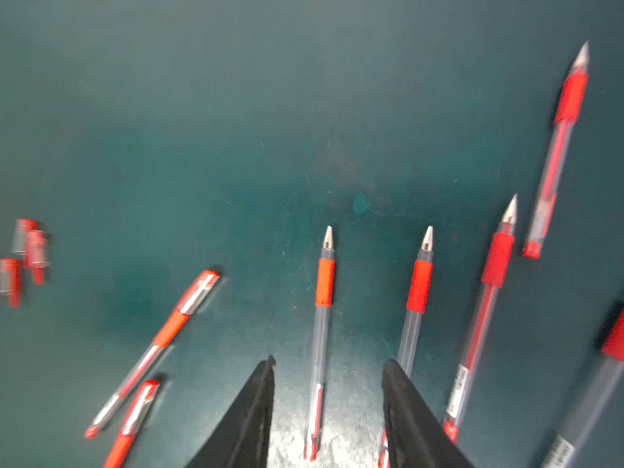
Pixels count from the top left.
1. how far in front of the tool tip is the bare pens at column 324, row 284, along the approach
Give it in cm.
8.7 centimetres
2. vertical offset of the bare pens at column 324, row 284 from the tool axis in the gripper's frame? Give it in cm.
down 2.8 centimetres
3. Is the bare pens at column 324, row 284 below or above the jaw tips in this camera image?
above
